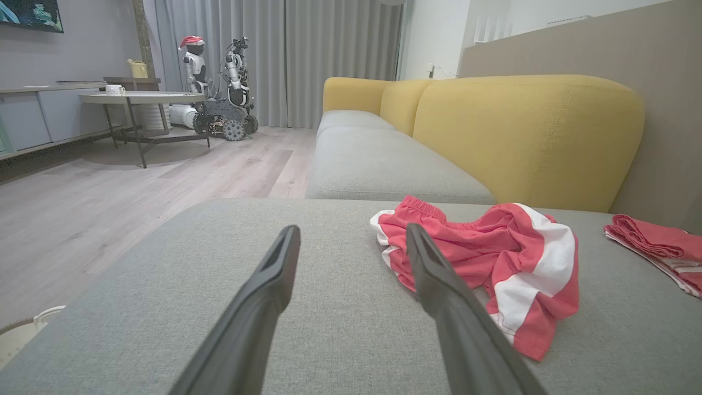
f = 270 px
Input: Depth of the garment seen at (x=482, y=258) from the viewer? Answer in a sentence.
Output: From the viewpoint of this photo, the garment seen at (x=482, y=258) is 32.1 cm away.
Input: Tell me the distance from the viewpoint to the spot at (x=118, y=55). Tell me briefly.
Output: The spot at (x=118, y=55) is at a depth of 244.3 cm.
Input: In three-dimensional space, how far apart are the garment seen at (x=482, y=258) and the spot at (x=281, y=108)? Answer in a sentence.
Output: Measured point to point, the garment seen at (x=482, y=258) and the spot at (x=281, y=108) are 369.4 cm apart.
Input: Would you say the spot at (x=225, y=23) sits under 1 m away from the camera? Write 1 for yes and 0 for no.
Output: 0
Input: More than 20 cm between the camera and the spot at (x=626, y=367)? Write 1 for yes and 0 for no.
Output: 1
